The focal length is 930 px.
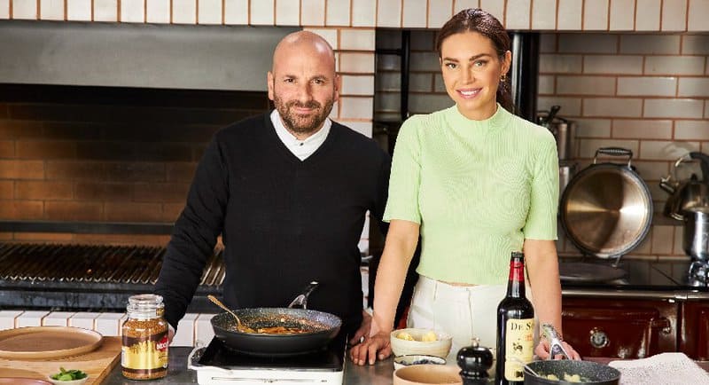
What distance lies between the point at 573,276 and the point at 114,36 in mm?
2127

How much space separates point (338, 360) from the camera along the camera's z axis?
6.67 ft

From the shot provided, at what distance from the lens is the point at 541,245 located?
2.44 meters

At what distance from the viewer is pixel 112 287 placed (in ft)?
12.4

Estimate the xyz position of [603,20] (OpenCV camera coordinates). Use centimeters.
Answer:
(102, -70, 381)

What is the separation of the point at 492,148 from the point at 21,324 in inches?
85.9

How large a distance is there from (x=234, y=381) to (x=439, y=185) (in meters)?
0.79

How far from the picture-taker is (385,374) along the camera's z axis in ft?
6.89

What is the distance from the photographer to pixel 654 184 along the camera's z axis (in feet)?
15.0

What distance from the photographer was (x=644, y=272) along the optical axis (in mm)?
4082

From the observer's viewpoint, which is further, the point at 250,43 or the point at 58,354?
the point at 250,43

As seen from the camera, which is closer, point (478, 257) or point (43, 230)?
point (478, 257)

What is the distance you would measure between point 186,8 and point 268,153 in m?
1.26

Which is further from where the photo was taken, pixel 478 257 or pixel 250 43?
pixel 250 43

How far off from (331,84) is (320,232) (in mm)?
424

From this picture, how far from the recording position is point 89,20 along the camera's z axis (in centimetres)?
373

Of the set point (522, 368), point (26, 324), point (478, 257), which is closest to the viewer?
point (522, 368)

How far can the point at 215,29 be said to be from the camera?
12.4ft

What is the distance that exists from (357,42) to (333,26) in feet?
0.38

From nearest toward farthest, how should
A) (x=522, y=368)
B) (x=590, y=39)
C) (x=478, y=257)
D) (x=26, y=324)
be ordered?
(x=522, y=368) → (x=478, y=257) → (x=26, y=324) → (x=590, y=39)

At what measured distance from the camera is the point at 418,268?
8.33ft

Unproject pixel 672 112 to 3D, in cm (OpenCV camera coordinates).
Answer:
(156, -39, 455)

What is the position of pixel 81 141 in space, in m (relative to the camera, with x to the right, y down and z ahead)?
(-1.26, -0.23, 4.27)
